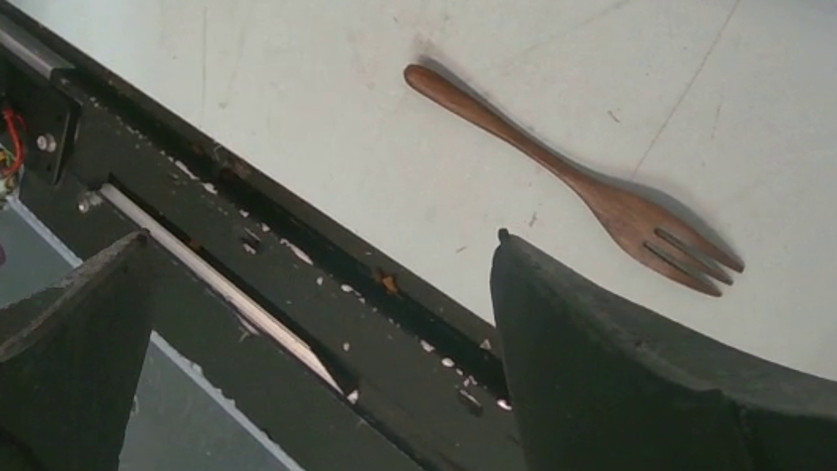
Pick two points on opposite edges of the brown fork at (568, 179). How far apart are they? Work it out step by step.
Physical span: about 16.3 cm
Opposite edges: (405, 70), (725, 284)
Span in the image = sqrt((725 - 405)^2 + (284 - 70)^2) = 385 px
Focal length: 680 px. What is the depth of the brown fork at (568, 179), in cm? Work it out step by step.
Depth = focal length * physical span / span in the image = 680 * 16.3 / 385 = 28.8 cm
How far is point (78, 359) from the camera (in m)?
0.102
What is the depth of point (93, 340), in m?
0.108
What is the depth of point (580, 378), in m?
0.097
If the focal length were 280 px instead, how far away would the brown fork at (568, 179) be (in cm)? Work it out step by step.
Depth = focal length * physical span / span in the image = 280 * 16.3 / 385 = 11.9 cm
